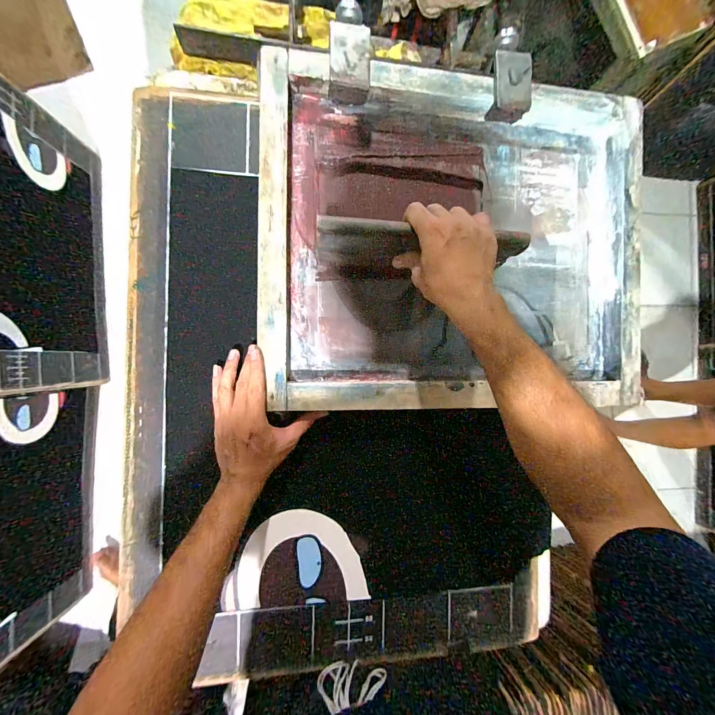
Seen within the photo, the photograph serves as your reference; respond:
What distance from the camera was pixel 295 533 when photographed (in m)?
0.440

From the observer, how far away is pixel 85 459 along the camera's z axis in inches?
41.60

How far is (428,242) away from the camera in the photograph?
32.2 cm

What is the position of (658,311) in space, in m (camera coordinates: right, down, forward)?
(1.470, -0.224, 1.532)

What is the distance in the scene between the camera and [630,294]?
480 millimetres

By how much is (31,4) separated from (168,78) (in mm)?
1482

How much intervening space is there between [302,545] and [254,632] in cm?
12.9

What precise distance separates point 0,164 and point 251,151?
869 mm

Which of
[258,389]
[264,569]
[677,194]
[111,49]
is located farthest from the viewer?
[677,194]

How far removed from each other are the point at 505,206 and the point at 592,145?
18.4 centimetres

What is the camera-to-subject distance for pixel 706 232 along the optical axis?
4.605ft

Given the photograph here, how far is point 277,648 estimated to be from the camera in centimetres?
42.8

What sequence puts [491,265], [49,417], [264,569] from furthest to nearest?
1. [49,417]
2. [264,569]
3. [491,265]

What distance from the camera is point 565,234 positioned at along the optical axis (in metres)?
0.503

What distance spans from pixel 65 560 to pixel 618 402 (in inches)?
60.97

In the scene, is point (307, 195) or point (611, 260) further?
point (611, 260)

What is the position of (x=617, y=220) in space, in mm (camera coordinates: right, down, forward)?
(404, -213, 488)

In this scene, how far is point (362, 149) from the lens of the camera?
45.4cm

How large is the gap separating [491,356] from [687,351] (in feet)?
5.903

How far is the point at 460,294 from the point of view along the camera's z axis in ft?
1.011

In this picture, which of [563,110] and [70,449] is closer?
[563,110]

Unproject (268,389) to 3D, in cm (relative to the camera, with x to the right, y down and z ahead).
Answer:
(-11.3, 4.1, 39.9)
